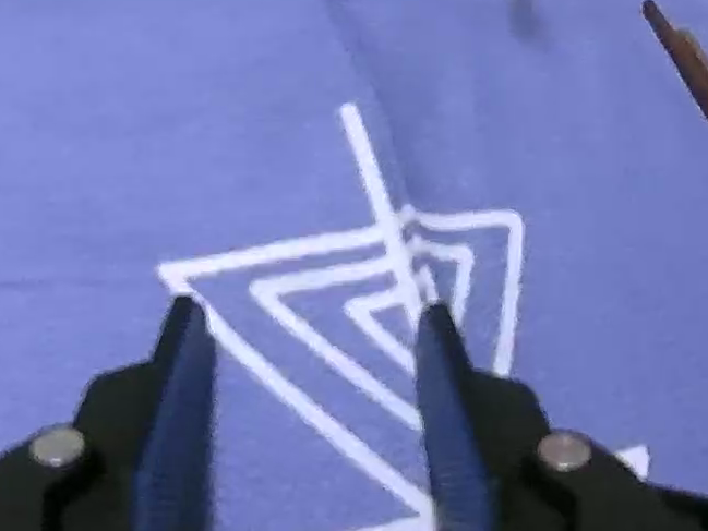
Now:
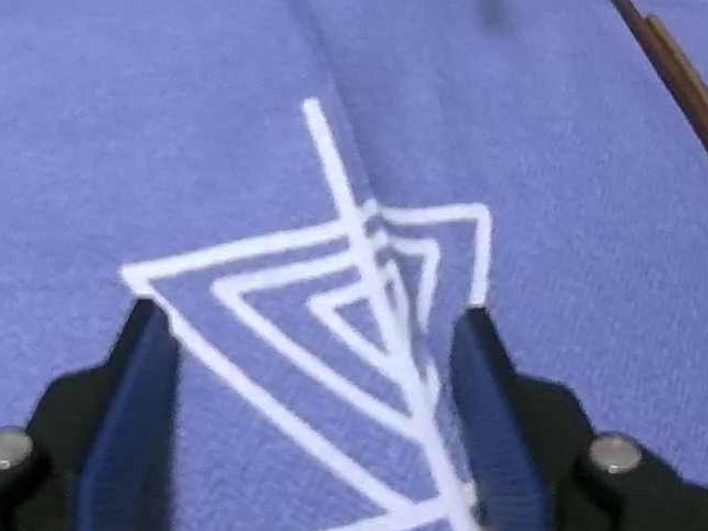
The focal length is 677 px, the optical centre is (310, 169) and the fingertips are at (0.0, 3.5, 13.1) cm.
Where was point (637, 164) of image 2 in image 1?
[667, 174]
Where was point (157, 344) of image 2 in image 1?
[197, 341]
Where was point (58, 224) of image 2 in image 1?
[97, 220]
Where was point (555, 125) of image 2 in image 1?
[588, 135]
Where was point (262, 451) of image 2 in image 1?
[297, 451]
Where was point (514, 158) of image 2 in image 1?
[548, 166]
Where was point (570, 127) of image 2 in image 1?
[602, 136]
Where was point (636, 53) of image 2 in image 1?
[667, 65]
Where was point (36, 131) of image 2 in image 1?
[74, 127]
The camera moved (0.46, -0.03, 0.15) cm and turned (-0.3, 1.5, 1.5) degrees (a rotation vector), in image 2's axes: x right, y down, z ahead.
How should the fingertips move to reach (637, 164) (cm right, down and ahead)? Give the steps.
In image 1: (667, 174)
Lens distortion: too large to triangulate
Depth ≈ 17.1 cm
Right of the camera ≈ 9.0 cm
Down from the camera ≈ -0.1 cm
From the fingertips = (right, down, depth) − fingertips = (9.0, -0.1, 17.1) − (0.0, 3.5, 13.1) = (9.0, -3.6, 4.0) cm
Between the fingers? no
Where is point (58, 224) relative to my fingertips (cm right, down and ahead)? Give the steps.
In image 1: (97, 220)
Lens distortion: too large to triangulate
Depth ≈ 14.1 cm
Right of the camera ≈ -5.5 cm
Down from the camera ≈ 1.2 cm
From the fingertips = (right, down, depth) − fingertips = (-5.5, 1.2, 14.1) − (0.0, 3.5, 13.1) = (-5.5, -2.3, 1.0) cm
Between the fingers? no
